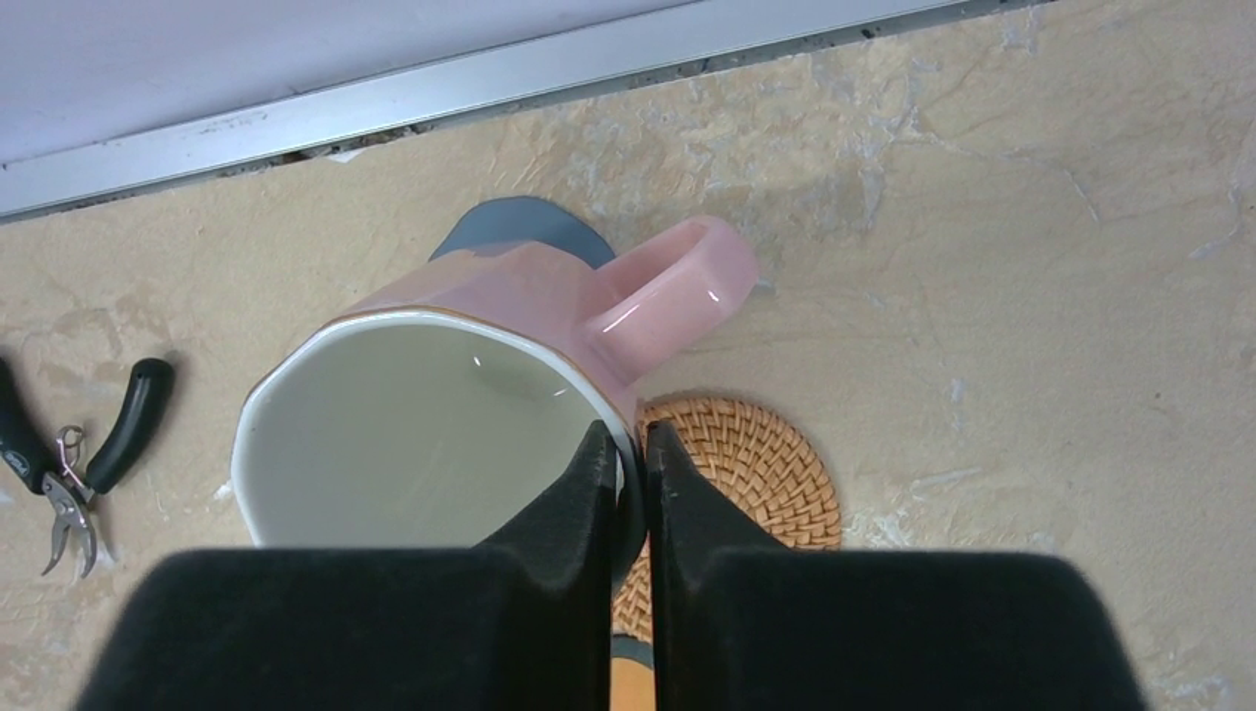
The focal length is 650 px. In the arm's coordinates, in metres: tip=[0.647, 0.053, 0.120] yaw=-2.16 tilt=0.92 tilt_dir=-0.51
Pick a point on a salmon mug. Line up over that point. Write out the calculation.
Salmon mug: at (412, 428)
Going straight down, the gripper lands at: (661, 412)
Offset right in the image ≈ -0.055 m
Offset up in the image ≈ -0.001 m
Image right, in the arm's axes = (cos(yaw), sin(yaw)) = (cos(-2.16), sin(-2.16)) = (-0.556, -0.831)
Image up, in the arm's axes = (-sin(yaw), cos(yaw)) = (0.831, -0.556)
Move = offset right · image right + offset up · image up = -0.055 · (-0.556, -0.831) + (-0.001) · (0.831, -0.556) = (0.030, 0.046) m
New position = tip + move = (0.647, 0.053) + (0.030, 0.046) = (0.677, 0.099) m
Length of the move = √(0.030² + 0.046²) = 0.055 m
Lined up to begin with (within 0.02 m)? 0.055 ≥ 0.02, so no
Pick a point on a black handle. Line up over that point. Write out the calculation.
Black handle: at (150, 388)
Going straight down, the gripper lands at: (661, 412)
Offset right in the image ≈ -0.195 m
Offset up in the image ≈ 0.008 m
Image right, in the arm's axes = (cos(yaw), sin(yaw)) = (cos(-2.16), sin(-2.16)) = (-0.556, -0.831)
Image up, in the arm's axes = (-sin(yaw), cos(yaw)) = (0.831, -0.556)
Move = offset right · image right + offset up · image up = -0.195 · (-0.556, -0.831) + 0.008 · (0.831, -0.556) = (0.115, 0.158) m
New position = tip + move = (0.647, 0.053) + (0.115, 0.158) = (0.762, 0.211) m
Length of the move = √(0.115² + 0.158²) = 0.195 m
Lined up to begin with (within 0.02 m)? 0.195 ≥ 0.02, so no
